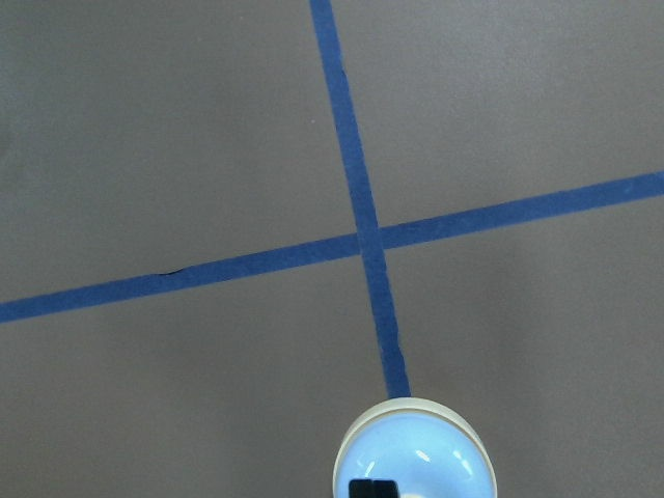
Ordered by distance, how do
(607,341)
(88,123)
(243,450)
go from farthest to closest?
(88,123) > (243,450) > (607,341)

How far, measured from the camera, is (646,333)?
19.5 centimetres

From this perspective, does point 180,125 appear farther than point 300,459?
Yes

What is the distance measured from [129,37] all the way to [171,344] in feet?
0.511

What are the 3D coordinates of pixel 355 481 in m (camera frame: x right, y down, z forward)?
(0.009, 0.087, 0.177)

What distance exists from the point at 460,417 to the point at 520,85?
0.478ft

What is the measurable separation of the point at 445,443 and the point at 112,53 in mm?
240

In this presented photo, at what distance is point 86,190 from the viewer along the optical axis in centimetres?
24.0

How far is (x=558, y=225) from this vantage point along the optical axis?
0.203 metres

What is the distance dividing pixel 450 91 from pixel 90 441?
0.773ft

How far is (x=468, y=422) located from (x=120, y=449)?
0.529ft

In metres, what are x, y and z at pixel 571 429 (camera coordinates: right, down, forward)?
(0.099, 0.075, 0.197)

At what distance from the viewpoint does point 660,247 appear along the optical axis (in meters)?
0.196

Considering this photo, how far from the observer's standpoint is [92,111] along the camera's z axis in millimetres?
242

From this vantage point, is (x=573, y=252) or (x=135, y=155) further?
(x=135, y=155)

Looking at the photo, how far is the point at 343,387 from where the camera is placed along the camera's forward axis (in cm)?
21.3

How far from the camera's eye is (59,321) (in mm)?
237

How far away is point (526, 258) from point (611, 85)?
83mm

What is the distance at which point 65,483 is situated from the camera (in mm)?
230

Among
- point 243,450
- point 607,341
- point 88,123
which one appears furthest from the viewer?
point 88,123

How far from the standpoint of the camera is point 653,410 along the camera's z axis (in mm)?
193

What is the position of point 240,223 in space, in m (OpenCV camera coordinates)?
(-0.043, -0.011, 0.226)
